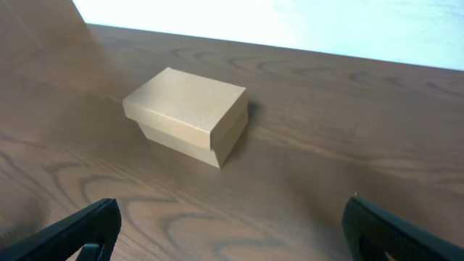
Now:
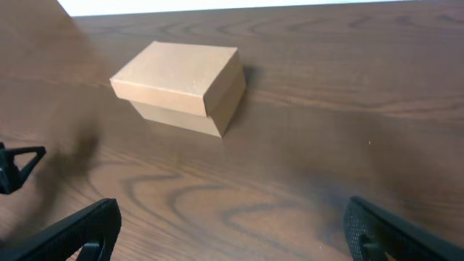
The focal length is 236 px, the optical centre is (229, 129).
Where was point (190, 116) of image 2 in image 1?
[194, 146]
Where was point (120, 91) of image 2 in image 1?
[130, 112]
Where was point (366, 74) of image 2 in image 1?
[359, 126]
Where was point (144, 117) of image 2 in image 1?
[147, 137]
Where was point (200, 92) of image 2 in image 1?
[208, 128]
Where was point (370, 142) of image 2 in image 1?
[357, 193]
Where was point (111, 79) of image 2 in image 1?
[124, 100]
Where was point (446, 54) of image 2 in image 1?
[431, 119]
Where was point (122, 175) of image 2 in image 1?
[119, 192]
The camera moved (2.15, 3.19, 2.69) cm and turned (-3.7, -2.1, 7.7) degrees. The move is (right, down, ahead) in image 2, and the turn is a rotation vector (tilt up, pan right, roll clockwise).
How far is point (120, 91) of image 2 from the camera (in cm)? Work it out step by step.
Same point in image 1: (130, 112)
Lens distortion: small
With the camera's turn undone = (130, 112) rotated by (3.7, 2.1, -7.7) degrees = (137, 110)
Shift in y = 110 - 91 = 19 px
Pixels from centre = 110 - 129 = -19 px
Depth = (focal length × move down - pixels from centre × move ahead) / shift = (236 × 3.19 - (-19) × 2.69) / 19 = (752.84 - (-51.11)) / 19 = 803.95 / 19 = 42.3 cm
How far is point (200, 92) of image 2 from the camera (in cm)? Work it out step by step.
Same point in image 1: (208, 128)
Lens distortion: small
With the camera's turn undone = (208, 128) rotated by (3.7, 2.1, -7.7) degrees = (216, 115)
Shift in y = 115 - 92 = 23 px
Pixels from centre = 115 - 129 = -14 px
Depth = (focal length × move down - pixels from centre × move ahead) / shift = (236 × 3.19 - (-14) × 2.69) / 23 = (752.84 - (-37.66)) / 23 = 790.5 / 23 = 34.4 cm
